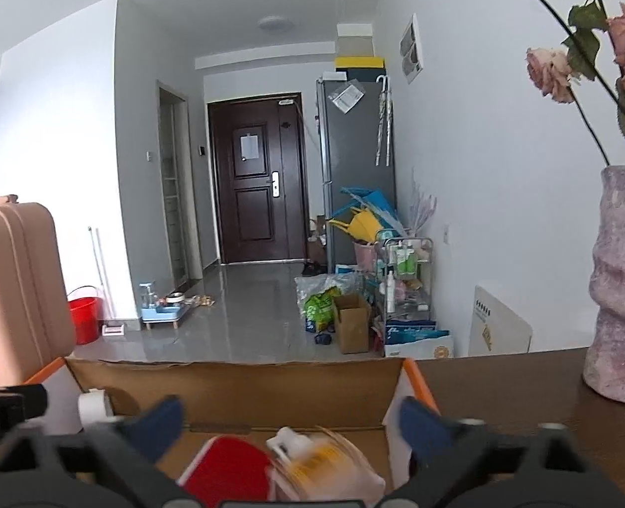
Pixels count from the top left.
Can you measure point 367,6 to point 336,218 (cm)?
Close to 197.0cm.
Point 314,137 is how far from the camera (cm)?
Roughly 439.2cm.
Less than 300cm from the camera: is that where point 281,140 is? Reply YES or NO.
NO.
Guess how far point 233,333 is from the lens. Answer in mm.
About 2528mm from the camera.
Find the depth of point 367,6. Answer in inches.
About 106.9in from the camera.
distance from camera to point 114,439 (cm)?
Around 6.9cm.
